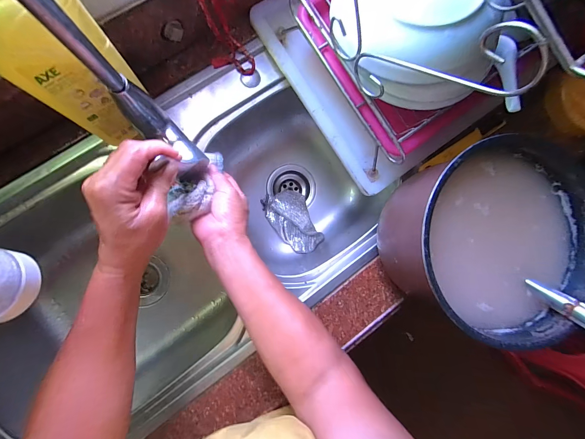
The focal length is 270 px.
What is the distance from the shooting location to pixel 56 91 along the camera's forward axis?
0.24 m

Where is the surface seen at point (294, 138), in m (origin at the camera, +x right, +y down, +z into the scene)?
(0.005, -0.177, 0.593)

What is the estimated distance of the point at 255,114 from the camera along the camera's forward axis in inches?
22.04

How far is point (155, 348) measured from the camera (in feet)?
1.82

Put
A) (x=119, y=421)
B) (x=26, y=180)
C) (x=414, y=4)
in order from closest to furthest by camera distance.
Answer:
1. (x=119, y=421)
2. (x=414, y=4)
3. (x=26, y=180)

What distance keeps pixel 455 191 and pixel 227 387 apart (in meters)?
0.41

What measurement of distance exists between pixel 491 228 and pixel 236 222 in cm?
30.2

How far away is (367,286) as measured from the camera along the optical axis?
0.43 meters

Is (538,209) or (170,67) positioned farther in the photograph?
(170,67)

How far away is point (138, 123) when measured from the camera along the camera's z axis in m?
0.29

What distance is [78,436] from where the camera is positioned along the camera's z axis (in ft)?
0.77

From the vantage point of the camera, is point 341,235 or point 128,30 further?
point 341,235

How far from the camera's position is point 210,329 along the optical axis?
534 mm

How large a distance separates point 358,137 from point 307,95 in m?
0.10

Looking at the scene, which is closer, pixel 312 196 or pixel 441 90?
pixel 441 90

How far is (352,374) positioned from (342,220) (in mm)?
342

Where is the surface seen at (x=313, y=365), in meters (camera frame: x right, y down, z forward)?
(0.023, 0.158, 0.295)

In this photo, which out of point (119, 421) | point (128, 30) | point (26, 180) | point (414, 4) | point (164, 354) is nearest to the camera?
point (119, 421)

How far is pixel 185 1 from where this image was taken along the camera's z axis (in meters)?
0.35

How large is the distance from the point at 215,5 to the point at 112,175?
0.28 metres

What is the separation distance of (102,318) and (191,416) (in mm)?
241

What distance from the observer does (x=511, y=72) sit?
13.13 inches

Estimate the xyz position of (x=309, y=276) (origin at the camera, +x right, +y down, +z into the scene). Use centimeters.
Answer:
(2.8, 9.1, 43.5)
